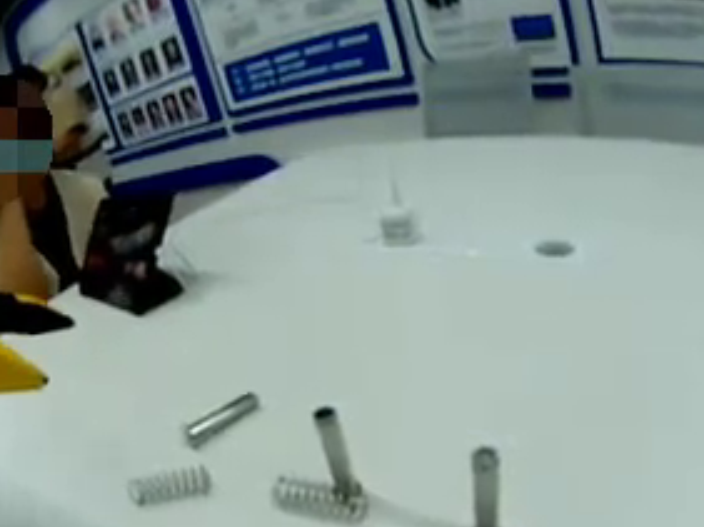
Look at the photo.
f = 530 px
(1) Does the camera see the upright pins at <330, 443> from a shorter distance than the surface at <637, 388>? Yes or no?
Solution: yes
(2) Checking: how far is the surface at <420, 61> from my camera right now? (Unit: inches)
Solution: 88.0 in
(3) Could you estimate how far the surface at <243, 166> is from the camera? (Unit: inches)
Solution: 121.2 in
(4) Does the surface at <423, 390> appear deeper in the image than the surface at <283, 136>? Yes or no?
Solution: no
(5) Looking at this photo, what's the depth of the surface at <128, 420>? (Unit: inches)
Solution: 14.7 in
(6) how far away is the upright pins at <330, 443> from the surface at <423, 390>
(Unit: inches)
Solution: 4.3 in
